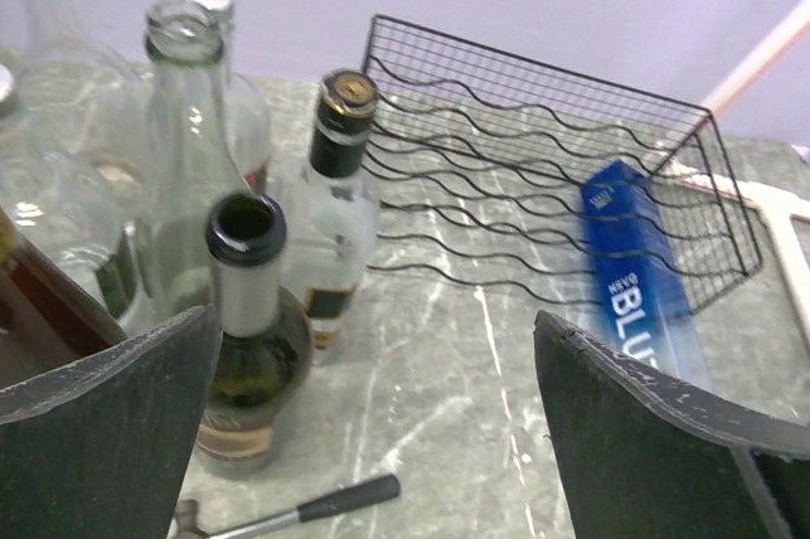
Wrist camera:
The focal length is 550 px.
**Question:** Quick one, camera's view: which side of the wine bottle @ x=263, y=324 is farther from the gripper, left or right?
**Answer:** Left

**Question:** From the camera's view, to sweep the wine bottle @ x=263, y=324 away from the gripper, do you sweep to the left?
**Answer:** Yes

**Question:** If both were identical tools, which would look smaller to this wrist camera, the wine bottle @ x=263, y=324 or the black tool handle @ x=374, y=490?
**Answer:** The black tool handle

